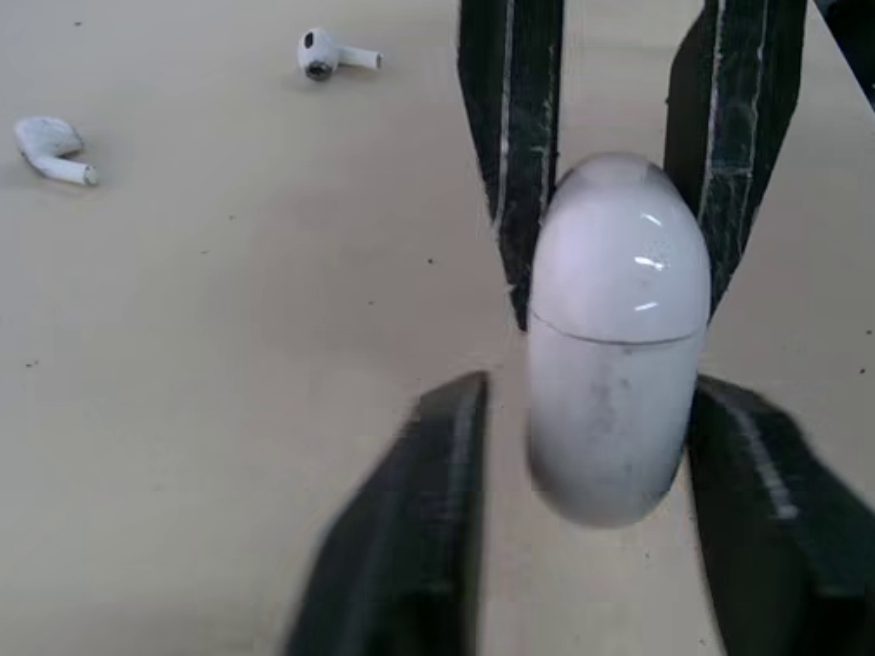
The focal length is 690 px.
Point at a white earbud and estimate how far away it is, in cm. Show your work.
Location: (47, 139)
Edge pixels: (39, 170), (77, 132)
Apparent size = √((77 - 39)² + (170 - 132)²) = 54 px
True size ≈ 1.6 cm
Distance = focal length · true size / apparent size = 690 · 1.6 / 54 = 20.4 cm
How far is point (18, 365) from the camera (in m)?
0.163
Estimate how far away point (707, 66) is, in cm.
9.6
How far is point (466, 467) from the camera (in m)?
0.075
